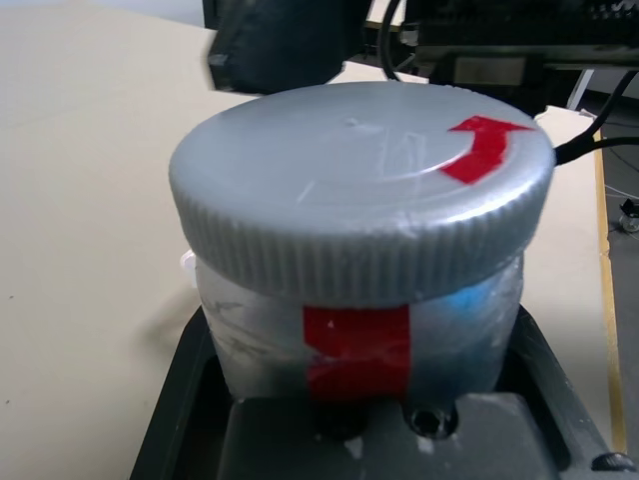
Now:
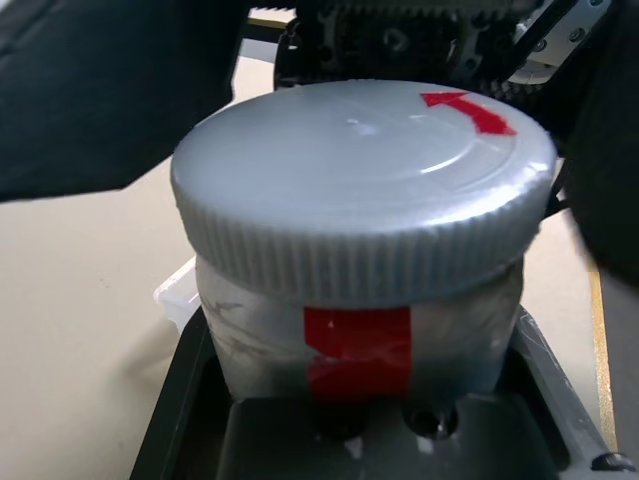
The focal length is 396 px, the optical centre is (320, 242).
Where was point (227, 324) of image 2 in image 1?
on the gripper
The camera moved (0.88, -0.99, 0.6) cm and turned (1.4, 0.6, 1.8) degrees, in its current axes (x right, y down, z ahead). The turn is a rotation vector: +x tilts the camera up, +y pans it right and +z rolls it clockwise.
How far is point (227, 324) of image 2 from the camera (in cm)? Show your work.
Match in image 1: it moves with the camera, so can't triangulate
Depth by eye ≈ 6.8 cm
